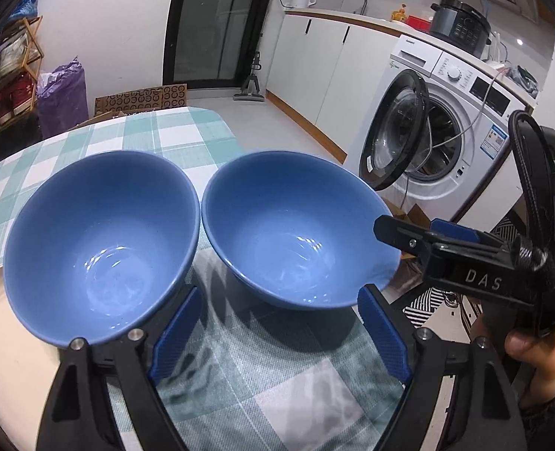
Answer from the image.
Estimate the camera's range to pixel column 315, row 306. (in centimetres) 12.4 centimetres
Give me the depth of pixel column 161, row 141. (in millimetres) 350 millimetres
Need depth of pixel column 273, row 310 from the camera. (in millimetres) 206 millimetres
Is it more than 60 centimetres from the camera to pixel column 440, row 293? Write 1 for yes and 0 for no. 1
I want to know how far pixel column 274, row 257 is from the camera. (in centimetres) 23.8 centimetres
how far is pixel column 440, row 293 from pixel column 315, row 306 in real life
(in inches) 40.7 inches
